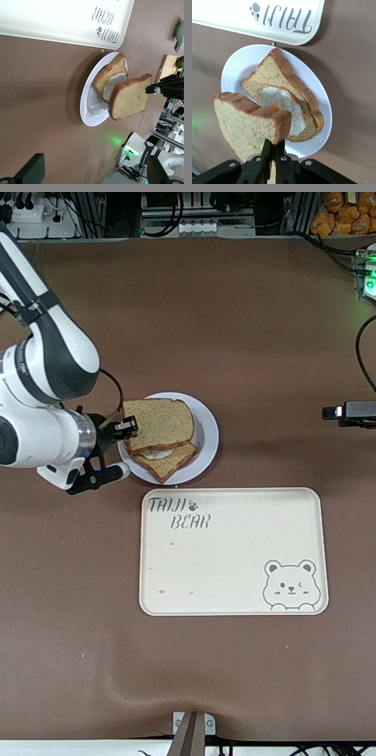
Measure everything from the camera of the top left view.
**Are the camera and the surface at <19, 99> separated by more than 70 cm?
A: Yes B: No**
B

**how far is the slice at <129, 96> from the plate at <89, 109> in real life
A: 32.8 cm B: 6.9 cm C: 19.5 cm D: 11.6 cm**
D

**How far is the surface at <110, 87> to the surface at <29, 84>?
A: 41.8 cm B: 23.0 cm**
B

**Which is closer: the surface at <67, 40>, the surface at <110, 87>?
A: the surface at <110, 87> B: the surface at <67, 40>**
B

